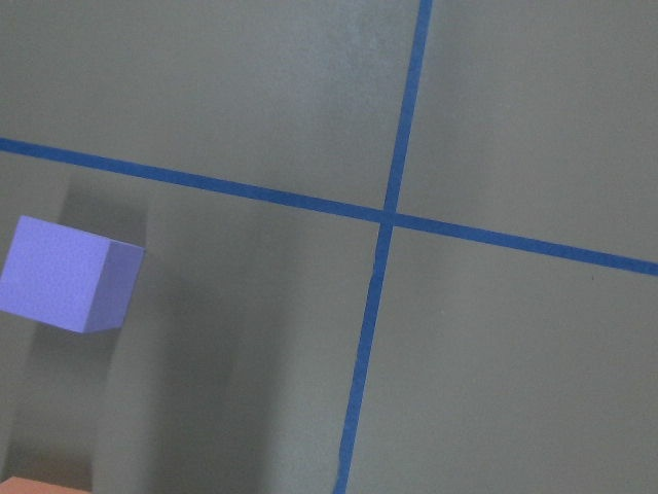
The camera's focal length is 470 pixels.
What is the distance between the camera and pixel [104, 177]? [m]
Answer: ~0.365 m
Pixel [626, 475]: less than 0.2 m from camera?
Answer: no
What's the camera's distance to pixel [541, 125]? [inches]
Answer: ~14.8 in
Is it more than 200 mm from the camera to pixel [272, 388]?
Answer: yes
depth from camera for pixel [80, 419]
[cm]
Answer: ~35.0 cm
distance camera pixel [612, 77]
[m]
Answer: ~0.381 m
